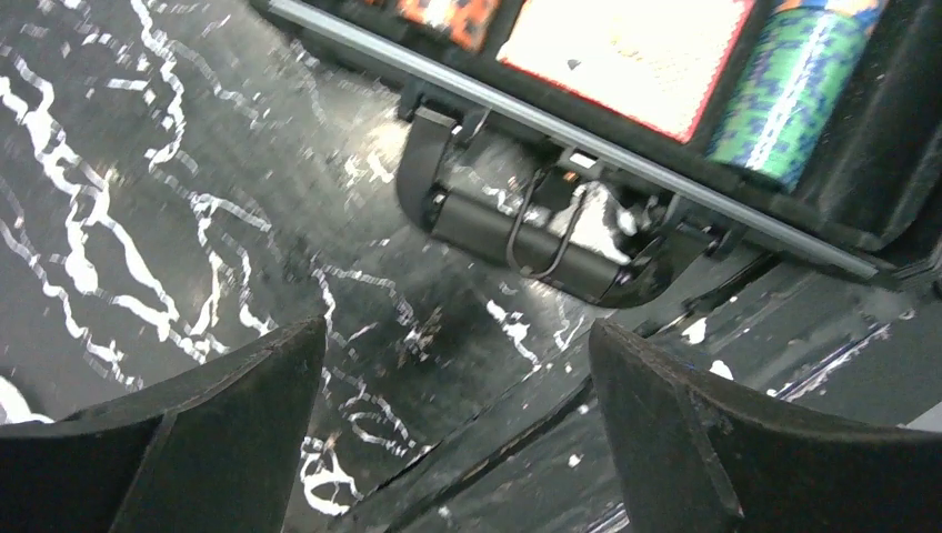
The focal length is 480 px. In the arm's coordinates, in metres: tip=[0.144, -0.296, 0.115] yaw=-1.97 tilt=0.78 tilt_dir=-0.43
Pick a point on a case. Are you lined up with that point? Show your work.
Case: pixel (854, 222)
Spot straight below the gripper: (452, 287)
Error right in the image ≈ 0.192 m
Error up in the image ≈ 0.033 m
Image right, in the arm's axes = (cos(yaw), sin(yaw)) = (cos(-1.97), sin(-1.97)) = (-0.389, -0.921)
Image up, in the arm's axes = (-sin(yaw), cos(yaw)) = (0.921, -0.389)
Move = error right × image right + error up × image up = 0.192 × (-0.389, -0.921) + 0.033 × (0.921, -0.389) = (-0.044, -0.190) m
Goal = tip + move = (0.144, -0.296) + (-0.044, -0.190) = (0.100, -0.486) m
Length of the move = √((-0.044)² + (-0.190)²) = 0.195 m
Lined up (within 0.02 m)? 0.195 ≥ 0.02, so no
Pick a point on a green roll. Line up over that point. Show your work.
Green roll: pixel (812, 41)
Spot straight below the gripper: (452, 287)
Error right in the image ≈ 0.144 m
Error up in the image ≈ 0.105 m
Image right, in the arm's axes = (cos(yaw), sin(yaw)) = (cos(-1.97), sin(-1.97)) = (-0.389, -0.921)
Image up, in the arm's axes = (-sin(yaw), cos(yaw)) = (0.921, -0.389)
Move = error right × image right + error up × image up = 0.144 × (-0.389, -0.921) + 0.105 × (0.921, -0.389) = (0.041, -0.173) m
Goal = tip + move = (0.144, -0.296) + (0.041, -0.173) = (0.185, -0.469) m
Length of the move = √(0.041² + (-0.173)²) = 0.178 m
Already lined up (within 0.02 m)? 0.178 ≥ 0.02, so no
